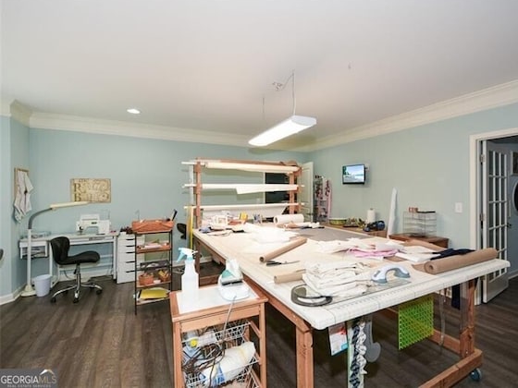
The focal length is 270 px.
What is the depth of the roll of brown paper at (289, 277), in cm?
140.8
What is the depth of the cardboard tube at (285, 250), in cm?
199.8
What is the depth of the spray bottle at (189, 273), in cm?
151.1
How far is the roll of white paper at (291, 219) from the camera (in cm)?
350.4
